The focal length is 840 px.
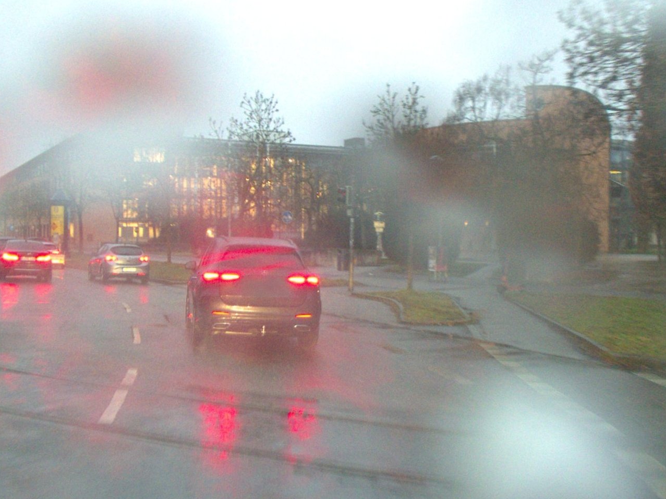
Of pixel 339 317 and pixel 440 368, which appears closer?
pixel 440 368

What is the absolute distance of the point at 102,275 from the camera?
31.6 metres

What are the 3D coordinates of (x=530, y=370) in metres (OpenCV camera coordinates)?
(2.50, 1.45, 10.62)

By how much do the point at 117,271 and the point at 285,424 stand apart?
70.8ft

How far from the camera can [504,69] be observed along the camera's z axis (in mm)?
39213

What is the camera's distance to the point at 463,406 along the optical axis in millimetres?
7675

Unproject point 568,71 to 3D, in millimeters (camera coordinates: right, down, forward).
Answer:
(3877, -2802, 13811)

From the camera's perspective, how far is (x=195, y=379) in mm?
9276

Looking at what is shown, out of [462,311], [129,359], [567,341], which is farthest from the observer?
[462,311]

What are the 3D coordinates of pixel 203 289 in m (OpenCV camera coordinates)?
(-1.75, 0.51, 11.32)

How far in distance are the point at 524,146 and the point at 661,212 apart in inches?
353

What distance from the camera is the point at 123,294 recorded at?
104 feet

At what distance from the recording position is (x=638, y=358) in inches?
466

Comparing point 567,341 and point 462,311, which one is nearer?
point 567,341

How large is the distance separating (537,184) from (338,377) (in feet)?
91.8

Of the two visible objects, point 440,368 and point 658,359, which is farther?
point 658,359

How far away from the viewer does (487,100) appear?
130 ft

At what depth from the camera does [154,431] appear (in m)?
6.79

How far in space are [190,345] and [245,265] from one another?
126cm

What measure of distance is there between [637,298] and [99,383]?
50.6 feet

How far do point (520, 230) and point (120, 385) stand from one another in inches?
1269

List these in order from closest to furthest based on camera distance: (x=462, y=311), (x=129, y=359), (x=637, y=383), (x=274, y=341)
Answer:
(x=637, y=383) → (x=129, y=359) → (x=274, y=341) → (x=462, y=311)

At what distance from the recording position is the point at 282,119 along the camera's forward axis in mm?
37367
